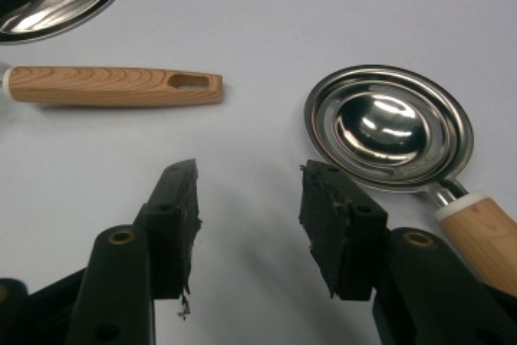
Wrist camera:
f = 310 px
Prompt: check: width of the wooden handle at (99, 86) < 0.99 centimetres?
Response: no

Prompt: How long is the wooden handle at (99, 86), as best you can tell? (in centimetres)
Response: around 12.2 centimetres

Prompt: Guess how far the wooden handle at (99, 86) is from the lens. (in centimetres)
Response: around 17.3 centimetres

